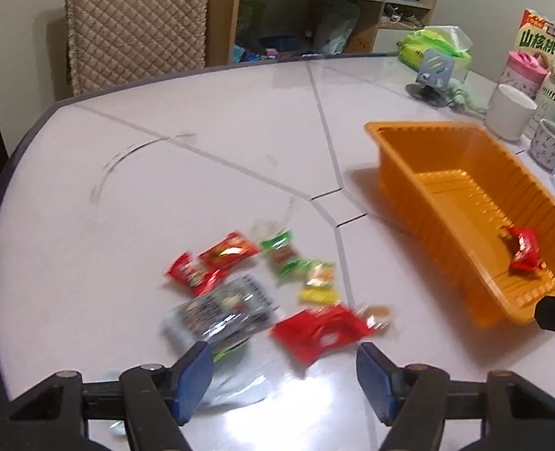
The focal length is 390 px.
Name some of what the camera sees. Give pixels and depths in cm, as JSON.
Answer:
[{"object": "orange tray", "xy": [451, 192], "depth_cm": 47.1}, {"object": "larger red packet", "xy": [321, 331], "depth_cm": 27.7}, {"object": "snack bag", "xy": [554, 41], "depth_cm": 62.7}, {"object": "quilted chair", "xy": [136, 14], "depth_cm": 96.6}, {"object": "white cup", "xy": [511, 110], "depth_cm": 58.4}, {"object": "patterned mug", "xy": [552, 144], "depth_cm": 54.8}]

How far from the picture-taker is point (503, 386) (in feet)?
0.254

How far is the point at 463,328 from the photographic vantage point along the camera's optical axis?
12.88 inches

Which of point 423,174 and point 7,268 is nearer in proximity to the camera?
point 7,268

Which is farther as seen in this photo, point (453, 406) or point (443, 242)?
point (443, 242)

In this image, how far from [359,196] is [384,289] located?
129 millimetres

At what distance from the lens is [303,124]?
53.2 cm

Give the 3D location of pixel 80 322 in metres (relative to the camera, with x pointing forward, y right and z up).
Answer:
(0.281, -0.163, -0.077)

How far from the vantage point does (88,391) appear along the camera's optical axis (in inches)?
3.25

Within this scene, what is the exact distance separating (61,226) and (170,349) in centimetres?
18.0

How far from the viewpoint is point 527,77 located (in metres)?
0.617

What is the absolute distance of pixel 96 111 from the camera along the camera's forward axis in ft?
1.641

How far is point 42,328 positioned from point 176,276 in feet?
0.415

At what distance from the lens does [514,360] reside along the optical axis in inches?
12.10

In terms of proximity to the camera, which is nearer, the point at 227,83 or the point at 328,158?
the point at 328,158

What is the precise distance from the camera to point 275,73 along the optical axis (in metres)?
0.642

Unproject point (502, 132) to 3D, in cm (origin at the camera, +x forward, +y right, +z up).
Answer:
(61.9, 41.6, 18.1)

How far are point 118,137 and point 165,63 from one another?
78.5 centimetres
